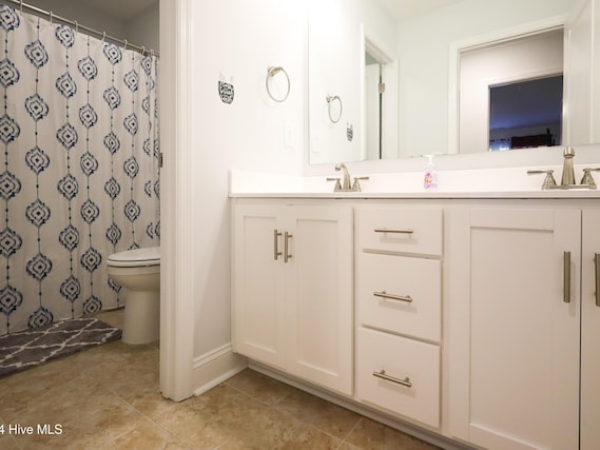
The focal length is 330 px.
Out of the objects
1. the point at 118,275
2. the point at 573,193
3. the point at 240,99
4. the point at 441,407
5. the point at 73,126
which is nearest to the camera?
the point at 573,193

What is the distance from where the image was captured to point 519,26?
1.34 m

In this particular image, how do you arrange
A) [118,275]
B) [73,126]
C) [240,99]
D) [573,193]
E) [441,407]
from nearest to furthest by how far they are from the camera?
1. [573,193]
2. [441,407]
3. [240,99]
4. [118,275]
5. [73,126]

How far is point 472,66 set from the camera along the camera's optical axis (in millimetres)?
1457

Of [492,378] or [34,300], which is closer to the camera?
[492,378]

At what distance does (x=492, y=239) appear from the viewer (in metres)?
0.90

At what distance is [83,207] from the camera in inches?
92.0

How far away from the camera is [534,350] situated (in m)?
0.86

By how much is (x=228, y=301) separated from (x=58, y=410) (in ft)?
2.41

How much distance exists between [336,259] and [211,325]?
0.67 m

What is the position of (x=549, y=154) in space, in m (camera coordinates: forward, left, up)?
(1.27, -0.96, 0.27)

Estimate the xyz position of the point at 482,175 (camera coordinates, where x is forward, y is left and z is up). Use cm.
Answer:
(139, -77, 21)

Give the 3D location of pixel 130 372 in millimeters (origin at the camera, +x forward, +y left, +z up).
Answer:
(1580, 799, -695)

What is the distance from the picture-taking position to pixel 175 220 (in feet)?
4.35

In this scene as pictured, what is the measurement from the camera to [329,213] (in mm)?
1217

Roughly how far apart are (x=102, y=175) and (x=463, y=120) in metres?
2.35

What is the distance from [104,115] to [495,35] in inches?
95.9

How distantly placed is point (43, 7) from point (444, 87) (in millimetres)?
3226

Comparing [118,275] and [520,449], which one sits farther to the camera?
[118,275]

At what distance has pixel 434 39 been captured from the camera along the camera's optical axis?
1.53m

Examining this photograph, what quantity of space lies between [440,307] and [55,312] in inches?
94.2

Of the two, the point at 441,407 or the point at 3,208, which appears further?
the point at 3,208

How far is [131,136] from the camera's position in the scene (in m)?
2.55
